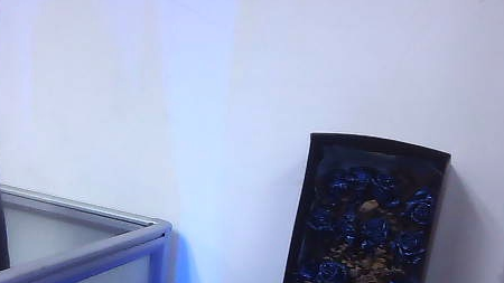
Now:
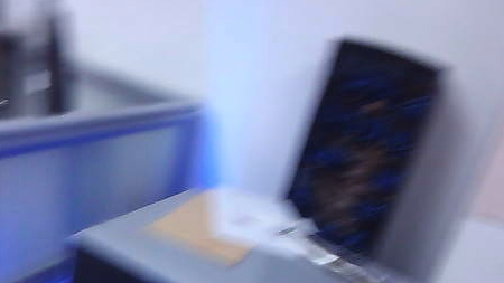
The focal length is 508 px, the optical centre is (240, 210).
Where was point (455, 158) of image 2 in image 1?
[473, 258]
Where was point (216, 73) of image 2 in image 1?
[180, 194]
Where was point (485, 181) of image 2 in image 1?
out of view
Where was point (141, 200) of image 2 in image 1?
out of view
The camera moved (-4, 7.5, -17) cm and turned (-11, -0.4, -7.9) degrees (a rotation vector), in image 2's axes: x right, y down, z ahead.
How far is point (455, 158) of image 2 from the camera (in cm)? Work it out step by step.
Same point in image 1: (473, 258)
Lens distortion: small
Without the rotation = (473, 258) rotated by (11, 0.4, 7.9) degrees = (474, 192)
Parallax in y = 192 − 158 = 34 px
Pixels from centre = 192 − 210 = -18 px
Depth = (focal length × move down − pixels from centre × move ahead) / parallax = (508 × 7.5 − (-18) × (-17)) / 34 = (3810 − 306) / 34 = 3504 / 34 = 103.1 cm
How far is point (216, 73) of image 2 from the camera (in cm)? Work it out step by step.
Same point in image 1: (180, 194)
Lens distortion: small
Without the rotation = (180, 194) rotated by (11, 0.4, 7.9) degrees = (192, 87)
Parallax in x = 192 − 216 = -24 px
Pixels from centre = 192 − 240 = -48 px
Depth = (focal length × move right − pixels from centre × move ahead) / parallax = (508 × (-4) − (-48) × (-17)) / (-24) = (-2032 − 816) / (-24) = -2848 / (-24) = 118.7 cm
